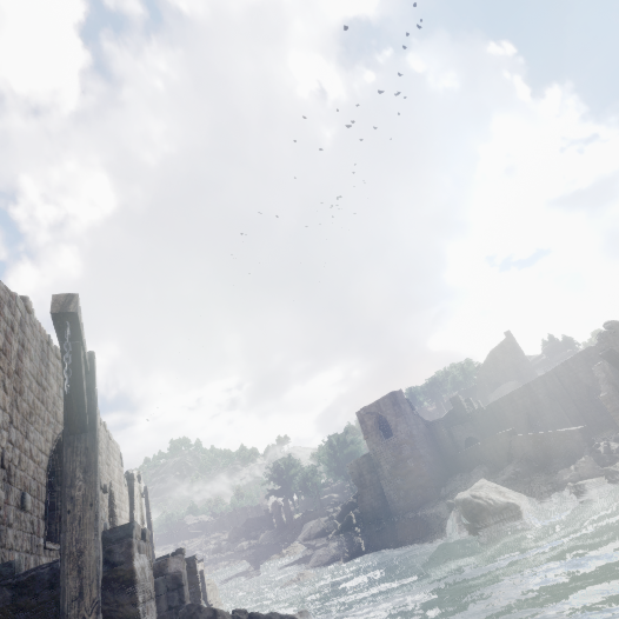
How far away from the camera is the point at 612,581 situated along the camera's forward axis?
40.4ft

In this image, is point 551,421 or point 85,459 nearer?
point 85,459

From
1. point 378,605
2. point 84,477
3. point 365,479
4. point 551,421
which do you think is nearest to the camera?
point 84,477

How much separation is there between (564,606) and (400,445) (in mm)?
28003

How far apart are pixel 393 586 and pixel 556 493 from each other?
37.6 ft

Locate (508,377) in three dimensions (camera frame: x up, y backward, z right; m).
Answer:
(-13.67, -72.45, 40.23)

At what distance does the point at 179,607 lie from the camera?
13.1 metres

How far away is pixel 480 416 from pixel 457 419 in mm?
3160

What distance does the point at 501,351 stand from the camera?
74.5m

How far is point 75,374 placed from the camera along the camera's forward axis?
3775 mm

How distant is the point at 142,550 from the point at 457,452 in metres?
39.8

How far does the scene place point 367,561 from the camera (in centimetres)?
3081

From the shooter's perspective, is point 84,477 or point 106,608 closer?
point 84,477

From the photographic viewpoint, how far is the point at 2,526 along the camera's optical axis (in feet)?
26.7

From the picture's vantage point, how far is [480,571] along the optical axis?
61.5ft

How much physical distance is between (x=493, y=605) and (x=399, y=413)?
2643 centimetres

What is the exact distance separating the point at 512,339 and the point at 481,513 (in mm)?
62094

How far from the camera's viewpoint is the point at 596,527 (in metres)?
17.0

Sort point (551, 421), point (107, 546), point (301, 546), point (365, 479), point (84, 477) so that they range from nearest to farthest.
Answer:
point (84, 477) < point (107, 546) < point (551, 421) < point (301, 546) < point (365, 479)

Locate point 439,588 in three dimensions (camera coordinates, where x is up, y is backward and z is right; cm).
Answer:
(-1399, -1829, 658)

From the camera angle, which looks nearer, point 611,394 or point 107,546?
point 107,546

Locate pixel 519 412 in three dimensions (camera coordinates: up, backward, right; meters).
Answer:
(-11.50, -40.09, 23.49)

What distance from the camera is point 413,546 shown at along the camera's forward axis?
1139 inches
